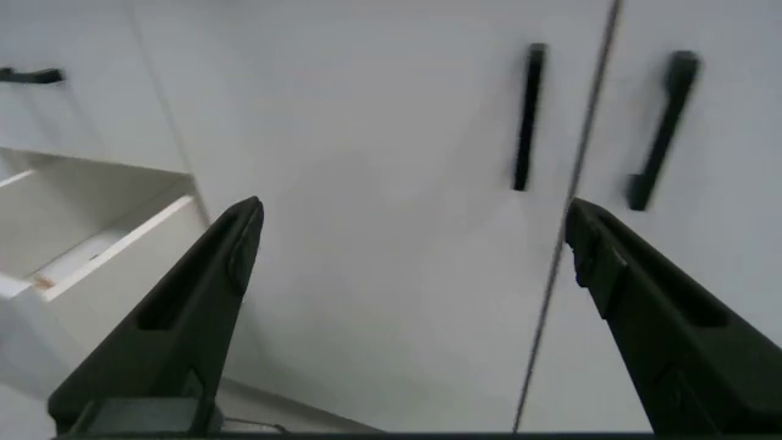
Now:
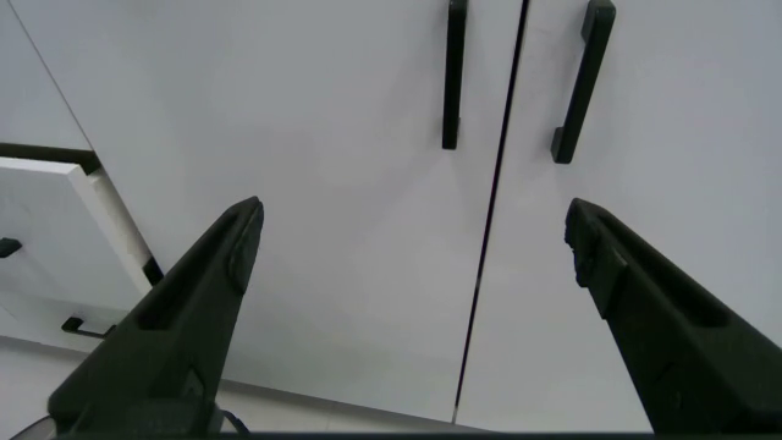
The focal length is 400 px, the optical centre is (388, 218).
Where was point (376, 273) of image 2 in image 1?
[437, 304]
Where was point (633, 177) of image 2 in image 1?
[717, 229]
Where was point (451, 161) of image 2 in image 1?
[520, 202]
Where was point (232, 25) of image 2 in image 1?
[321, 70]
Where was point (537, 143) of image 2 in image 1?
[611, 189]
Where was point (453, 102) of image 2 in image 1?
[526, 146]
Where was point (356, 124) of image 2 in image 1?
[427, 161]
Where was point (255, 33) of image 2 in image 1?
[341, 77]
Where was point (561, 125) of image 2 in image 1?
[638, 172]
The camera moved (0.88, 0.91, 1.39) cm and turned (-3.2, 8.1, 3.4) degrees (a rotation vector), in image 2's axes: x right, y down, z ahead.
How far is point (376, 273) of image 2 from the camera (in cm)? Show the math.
In image 1: (437, 304)
Lens distortion: small
With the camera's turn undone = (437, 304) rotated by (3.2, -8.1, -3.4) degrees = (384, 279)
Disparity in x = 384 - 376 = 8 px, too small to triangulate
Estimated depth ≈ 44.1 cm
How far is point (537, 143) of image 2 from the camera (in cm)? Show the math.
In image 1: (611, 189)
Lens distortion: small
With the camera's turn undone = (611, 189) rotated by (3.2, -8.1, -3.4) degrees = (540, 158)
Disparity in y = 158 - 143 = 15 px
Pixels from centre = 158 - 218 = -60 px
Depth = (focal length · move down - pixels from centre · move ahead) / disparity = (400 · 0.91 - (-60) · 1.39) / 15 = (364 - (-83.4)) / 15 = 447.4 / 15 = 29.8 cm
